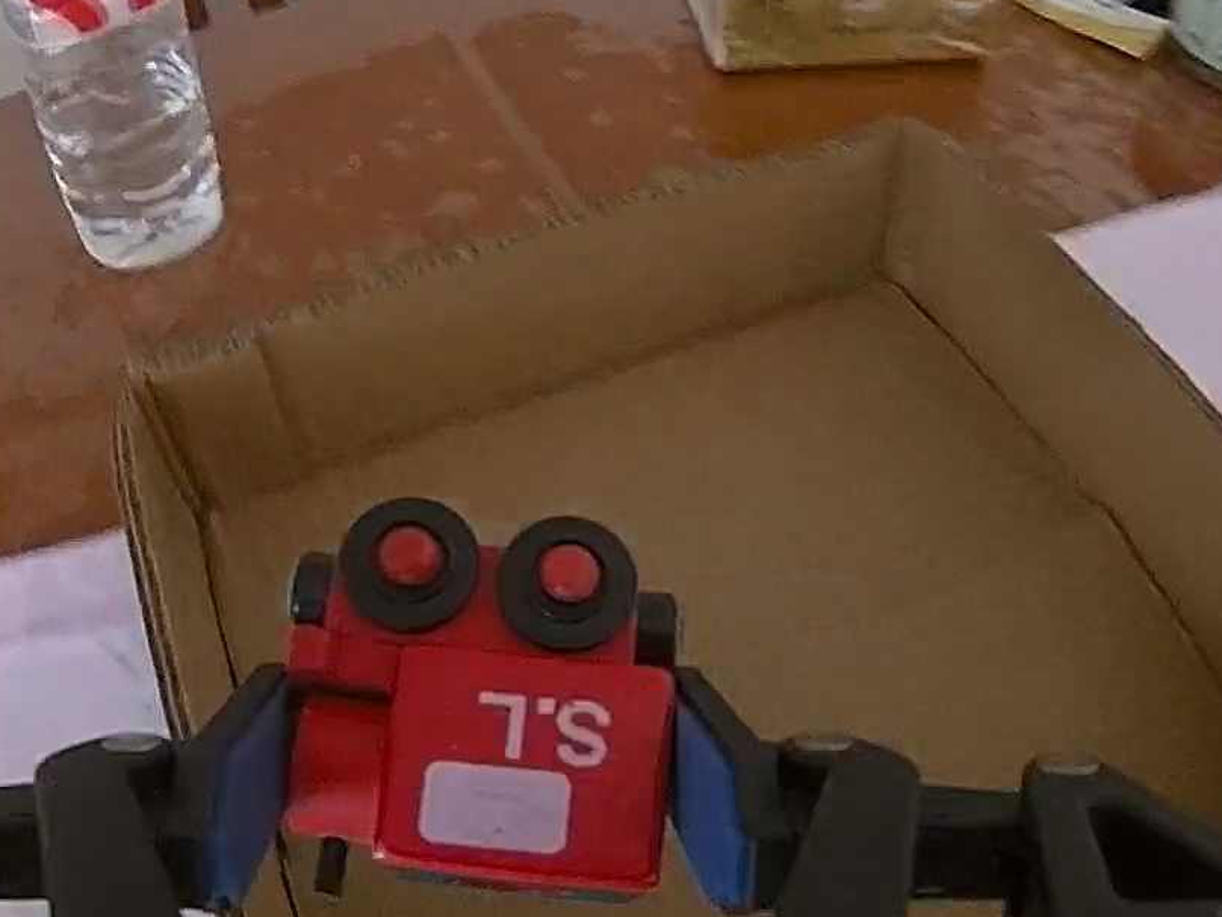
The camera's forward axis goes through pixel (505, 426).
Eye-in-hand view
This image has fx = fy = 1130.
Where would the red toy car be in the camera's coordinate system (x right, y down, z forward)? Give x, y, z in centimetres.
0.1, 3.3, 13.3

